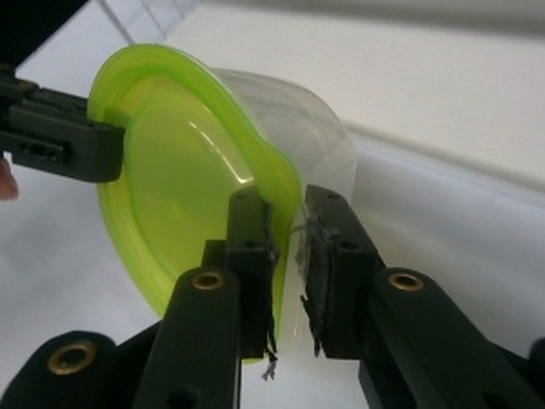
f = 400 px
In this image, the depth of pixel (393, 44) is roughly 9.2 in.
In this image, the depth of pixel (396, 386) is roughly 2.6 in.
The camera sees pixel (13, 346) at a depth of 8.9 in.
